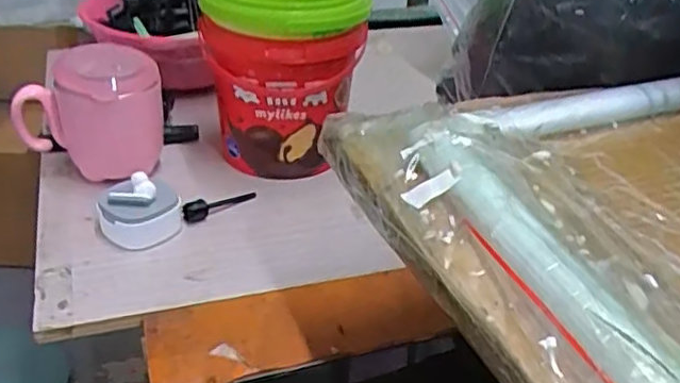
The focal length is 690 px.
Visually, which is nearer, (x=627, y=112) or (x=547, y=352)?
(x=547, y=352)

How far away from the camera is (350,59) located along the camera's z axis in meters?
0.557

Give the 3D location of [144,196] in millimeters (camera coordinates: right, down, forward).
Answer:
(-140, 3, 497)

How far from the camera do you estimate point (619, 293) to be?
0.799 ft

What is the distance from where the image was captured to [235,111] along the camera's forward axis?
569 mm

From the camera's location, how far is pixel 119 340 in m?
1.340

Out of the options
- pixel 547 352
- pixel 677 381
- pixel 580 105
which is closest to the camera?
pixel 677 381

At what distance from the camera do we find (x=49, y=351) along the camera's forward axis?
1.250 m

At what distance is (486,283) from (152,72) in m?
0.387

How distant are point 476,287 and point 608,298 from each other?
0.047m

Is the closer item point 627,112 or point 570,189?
point 570,189

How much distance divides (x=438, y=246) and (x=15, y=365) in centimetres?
116.0

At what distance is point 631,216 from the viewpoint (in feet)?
1.001

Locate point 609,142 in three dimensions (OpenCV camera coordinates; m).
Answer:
(0.144, -0.026, 0.369)

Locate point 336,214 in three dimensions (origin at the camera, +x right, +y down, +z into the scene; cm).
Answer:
(-0.3, 1.8, 55.2)

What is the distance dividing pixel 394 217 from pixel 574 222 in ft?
0.249

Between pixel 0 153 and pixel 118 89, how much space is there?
40.57 inches

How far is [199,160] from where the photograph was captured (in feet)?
2.058

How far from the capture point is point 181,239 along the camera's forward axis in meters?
0.516

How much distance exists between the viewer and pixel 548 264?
0.251 m

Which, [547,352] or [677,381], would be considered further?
[547,352]

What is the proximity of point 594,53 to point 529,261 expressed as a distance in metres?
0.235

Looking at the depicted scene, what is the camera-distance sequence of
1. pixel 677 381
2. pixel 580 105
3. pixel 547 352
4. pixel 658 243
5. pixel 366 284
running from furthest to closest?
pixel 366 284
pixel 580 105
pixel 658 243
pixel 547 352
pixel 677 381
